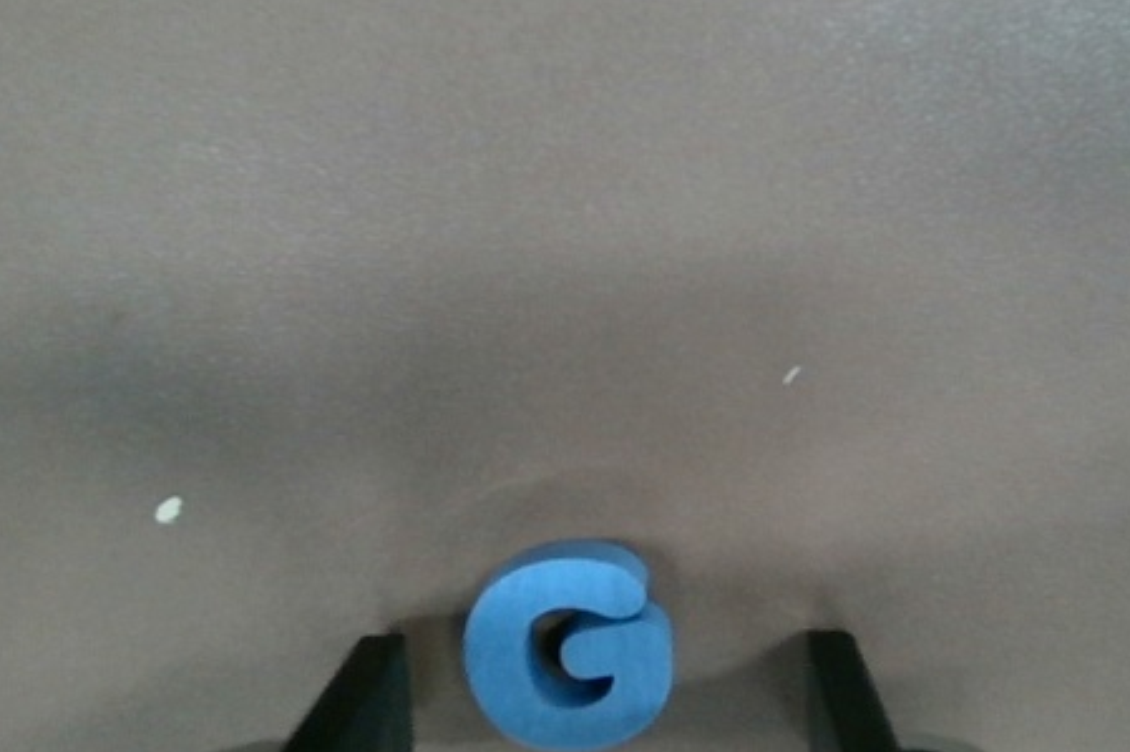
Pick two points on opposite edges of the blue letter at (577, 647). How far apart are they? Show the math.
Real span ≈ 3.1 cm
Edges: (464, 647), (670, 647)
Span in the image = 670 − 464 = 206 px
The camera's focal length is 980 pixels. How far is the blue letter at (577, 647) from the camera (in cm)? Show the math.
Depth = focal length × real span / span in the image = 980 × 3.1 / 206 = 14.7 cm
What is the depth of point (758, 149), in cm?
14.1
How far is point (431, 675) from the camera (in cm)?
15.7
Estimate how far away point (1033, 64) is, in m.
0.137
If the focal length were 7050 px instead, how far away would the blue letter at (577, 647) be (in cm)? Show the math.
Depth = focal length × real span / span in the image = 7050 × 3.1 / 206 = 106.1 cm
